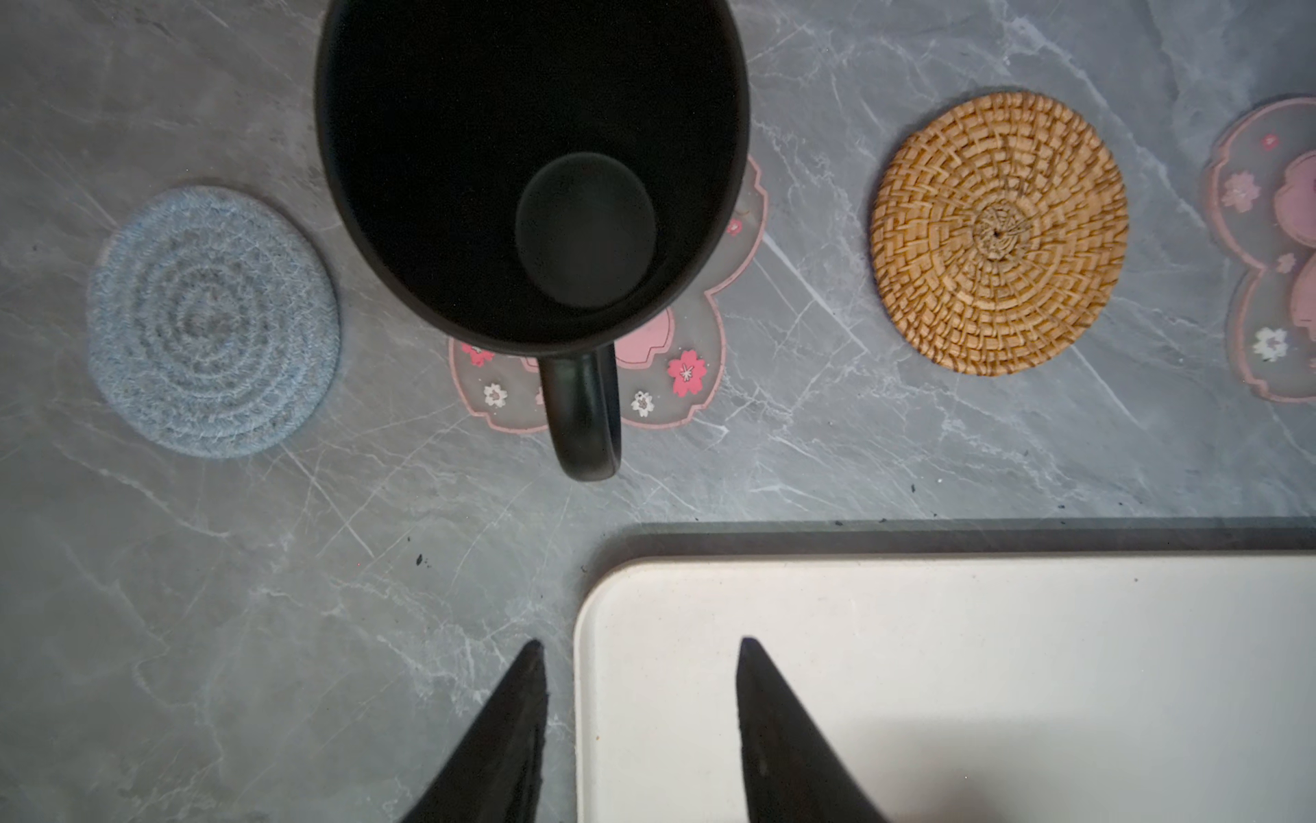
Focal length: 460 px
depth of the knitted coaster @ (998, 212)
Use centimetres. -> Around 19 centimetres
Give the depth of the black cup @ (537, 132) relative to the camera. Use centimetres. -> Around 17 centimetres
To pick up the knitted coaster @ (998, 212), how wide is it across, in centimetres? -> Around 11 centimetres
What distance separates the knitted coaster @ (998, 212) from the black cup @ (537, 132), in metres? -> Around 0.19 metres
